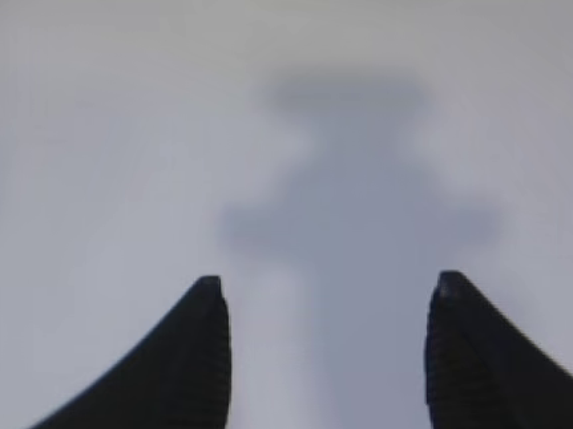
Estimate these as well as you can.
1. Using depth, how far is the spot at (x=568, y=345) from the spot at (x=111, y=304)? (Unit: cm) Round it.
28 cm
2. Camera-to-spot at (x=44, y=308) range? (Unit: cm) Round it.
42 cm
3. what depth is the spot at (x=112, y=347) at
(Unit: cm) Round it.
42 cm
